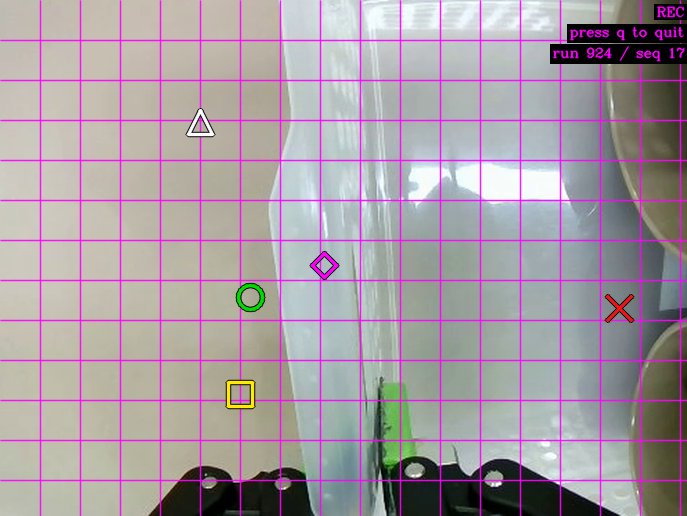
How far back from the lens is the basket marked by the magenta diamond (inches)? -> 3.5
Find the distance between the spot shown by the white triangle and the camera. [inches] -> 6.9
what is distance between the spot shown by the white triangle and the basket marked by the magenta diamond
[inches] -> 4.3
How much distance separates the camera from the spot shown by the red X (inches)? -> 6.6
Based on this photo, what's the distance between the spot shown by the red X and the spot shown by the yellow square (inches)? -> 6.1
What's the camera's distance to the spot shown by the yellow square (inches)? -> 7.9
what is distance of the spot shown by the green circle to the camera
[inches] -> 7.5
